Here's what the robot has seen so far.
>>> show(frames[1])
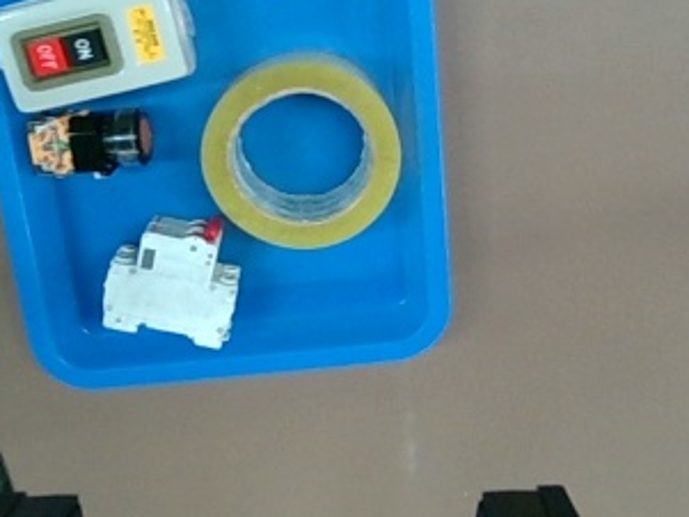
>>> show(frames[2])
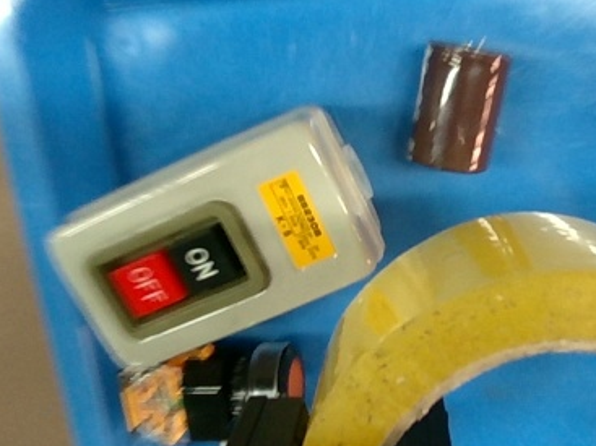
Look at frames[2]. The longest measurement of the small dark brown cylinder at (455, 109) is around 44 mm.
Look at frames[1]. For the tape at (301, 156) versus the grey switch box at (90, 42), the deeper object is the tape.
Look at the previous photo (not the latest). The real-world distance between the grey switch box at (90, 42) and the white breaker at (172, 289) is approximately 155 mm.
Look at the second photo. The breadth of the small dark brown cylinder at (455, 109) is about 28 mm.
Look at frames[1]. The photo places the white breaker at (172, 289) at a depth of 537 mm.
